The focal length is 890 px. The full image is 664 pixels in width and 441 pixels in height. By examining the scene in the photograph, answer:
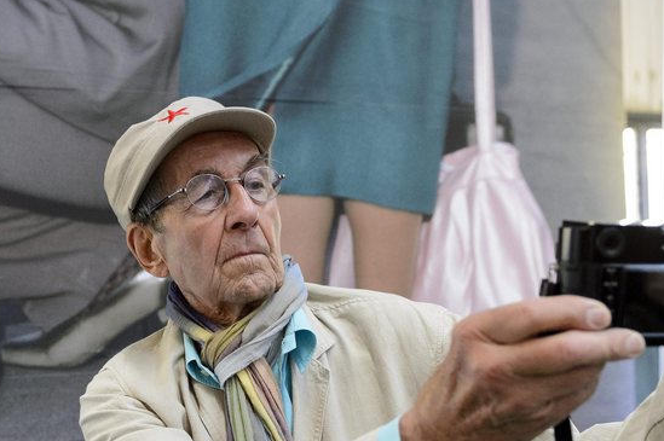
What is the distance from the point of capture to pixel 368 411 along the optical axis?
1.23 m

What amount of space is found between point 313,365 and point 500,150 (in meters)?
1.58

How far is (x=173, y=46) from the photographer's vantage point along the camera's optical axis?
2.25m

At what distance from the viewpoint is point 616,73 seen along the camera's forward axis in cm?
288

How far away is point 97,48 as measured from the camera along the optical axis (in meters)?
2.17

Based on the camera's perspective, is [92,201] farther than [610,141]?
No

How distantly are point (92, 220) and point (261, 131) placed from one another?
99 cm

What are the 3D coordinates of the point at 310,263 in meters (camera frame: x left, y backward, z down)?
(0.06, -2.41, 0.12)

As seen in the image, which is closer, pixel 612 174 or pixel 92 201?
pixel 92 201

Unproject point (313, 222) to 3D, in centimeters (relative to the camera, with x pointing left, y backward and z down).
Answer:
(5, -241, 1)

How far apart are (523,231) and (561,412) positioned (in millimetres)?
2025

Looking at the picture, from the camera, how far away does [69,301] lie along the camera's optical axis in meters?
2.13

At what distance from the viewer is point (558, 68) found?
2.77 metres

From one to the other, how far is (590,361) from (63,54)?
5.89ft

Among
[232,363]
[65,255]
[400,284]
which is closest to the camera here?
[232,363]

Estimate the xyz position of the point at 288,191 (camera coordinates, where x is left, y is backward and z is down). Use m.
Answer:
(0.12, -2.37, -0.08)

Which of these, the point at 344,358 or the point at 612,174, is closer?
the point at 344,358

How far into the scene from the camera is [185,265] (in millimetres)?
1279

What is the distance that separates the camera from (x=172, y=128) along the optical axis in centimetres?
119

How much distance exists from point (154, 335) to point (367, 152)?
126cm

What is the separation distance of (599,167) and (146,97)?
1.41 metres

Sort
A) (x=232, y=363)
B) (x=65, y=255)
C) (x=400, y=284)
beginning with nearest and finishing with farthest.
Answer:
(x=232, y=363) < (x=65, y=255) < (x=400, y=284)

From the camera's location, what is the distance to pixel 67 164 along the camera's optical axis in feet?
7.05
